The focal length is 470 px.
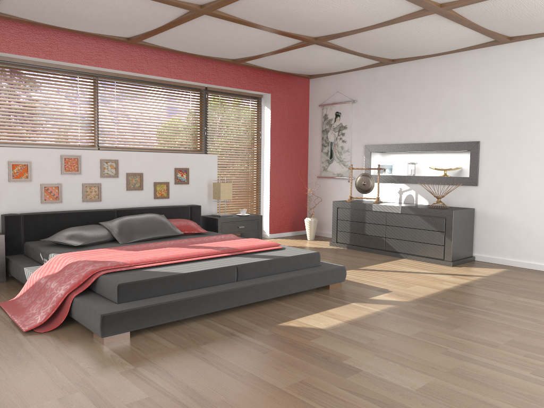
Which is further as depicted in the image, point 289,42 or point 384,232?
point 384,232

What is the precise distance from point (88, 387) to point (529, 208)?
182 inches

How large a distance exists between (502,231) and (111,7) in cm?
453

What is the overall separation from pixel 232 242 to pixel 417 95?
128 inches

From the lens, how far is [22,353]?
2.59 meters

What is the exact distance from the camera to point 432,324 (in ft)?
10.4

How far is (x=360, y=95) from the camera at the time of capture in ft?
21.6

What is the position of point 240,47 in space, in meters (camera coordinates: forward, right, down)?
(5.04, -0.33, -1.68)

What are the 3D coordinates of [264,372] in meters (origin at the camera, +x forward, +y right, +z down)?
(2.39, -0.04, 0.86)

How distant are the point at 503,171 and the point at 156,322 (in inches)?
162

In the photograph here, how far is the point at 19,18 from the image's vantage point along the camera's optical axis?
431 centimetres

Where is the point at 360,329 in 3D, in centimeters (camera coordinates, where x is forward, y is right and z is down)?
(305, 58, 81)

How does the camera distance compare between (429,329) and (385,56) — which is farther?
(385,56)

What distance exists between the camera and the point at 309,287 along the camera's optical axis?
384 cm

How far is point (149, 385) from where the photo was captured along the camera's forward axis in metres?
2.23

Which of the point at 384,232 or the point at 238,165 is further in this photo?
the point at 238,165

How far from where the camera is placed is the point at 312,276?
3.84 metres

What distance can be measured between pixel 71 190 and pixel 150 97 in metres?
1.58

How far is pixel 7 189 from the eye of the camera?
4.51 metres

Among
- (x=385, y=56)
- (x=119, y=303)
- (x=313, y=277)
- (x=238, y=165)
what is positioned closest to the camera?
(x=119, y=303)

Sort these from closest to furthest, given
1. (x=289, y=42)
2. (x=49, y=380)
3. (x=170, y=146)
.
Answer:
(x=49, y=380)
(x=289, y=42)
(x=170, y=146)

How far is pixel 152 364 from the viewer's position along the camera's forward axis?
2.47 metres

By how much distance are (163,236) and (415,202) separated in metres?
3.21
